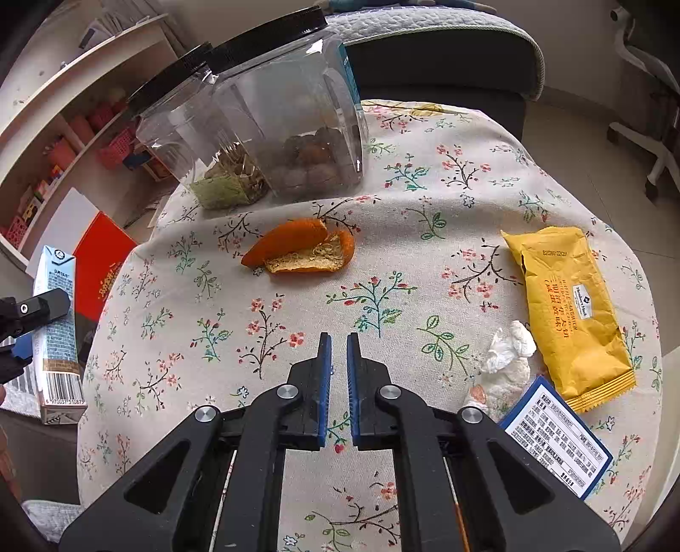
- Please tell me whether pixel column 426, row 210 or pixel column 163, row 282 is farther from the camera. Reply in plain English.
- It's pixel column 163, row 282.
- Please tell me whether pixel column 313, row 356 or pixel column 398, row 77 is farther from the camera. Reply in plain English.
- It's pixel column 398, row 77.
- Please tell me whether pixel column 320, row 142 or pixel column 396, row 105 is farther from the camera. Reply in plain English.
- It's pixel column 396, row 105.
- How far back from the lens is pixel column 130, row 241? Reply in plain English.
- 20.5 inches or so.
